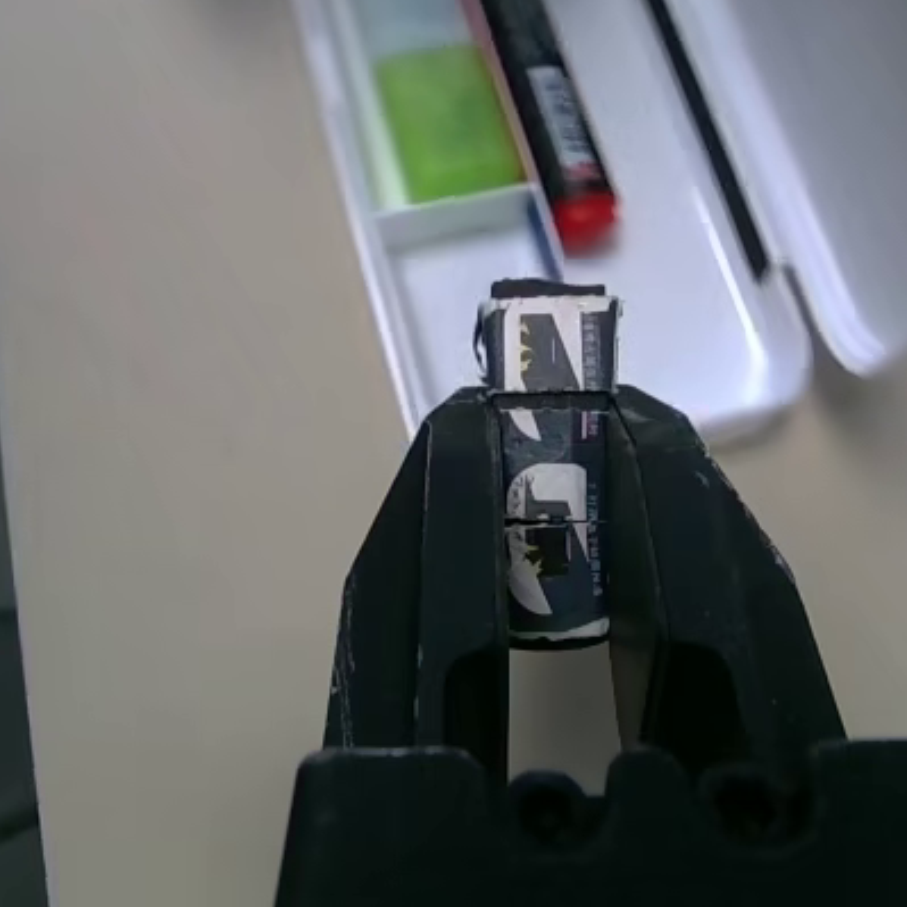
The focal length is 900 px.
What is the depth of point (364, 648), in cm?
8.1
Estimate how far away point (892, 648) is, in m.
0.188
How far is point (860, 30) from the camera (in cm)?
16.5
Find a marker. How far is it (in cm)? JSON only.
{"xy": [548, 107], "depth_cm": 20.4}
